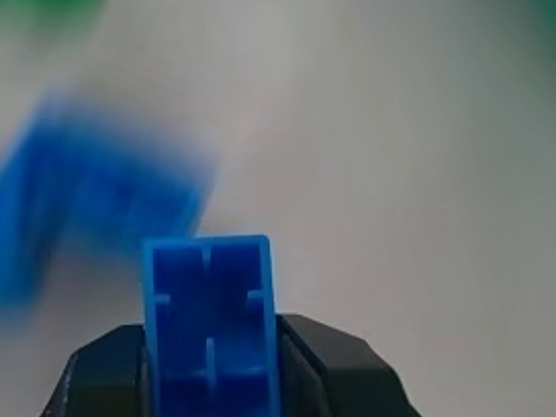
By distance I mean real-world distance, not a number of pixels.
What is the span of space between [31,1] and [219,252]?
0.294 feet

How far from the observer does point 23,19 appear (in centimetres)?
16.3

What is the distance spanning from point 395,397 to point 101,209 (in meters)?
0.068

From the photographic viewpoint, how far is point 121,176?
0.130 meters

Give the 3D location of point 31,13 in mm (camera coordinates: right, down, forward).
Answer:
(-50, -40, 163)

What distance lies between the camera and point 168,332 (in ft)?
0.316

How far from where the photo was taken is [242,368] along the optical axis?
9.4 cm

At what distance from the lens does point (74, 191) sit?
0.128 meters

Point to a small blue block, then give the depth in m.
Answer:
[213,366], 0.094 m

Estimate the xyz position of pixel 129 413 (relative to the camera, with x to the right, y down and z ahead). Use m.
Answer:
(-0.013, 0.018, 0.070)

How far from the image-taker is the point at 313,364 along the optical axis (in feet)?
0.271

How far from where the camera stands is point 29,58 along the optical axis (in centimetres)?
15.8

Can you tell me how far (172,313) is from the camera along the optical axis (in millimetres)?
97
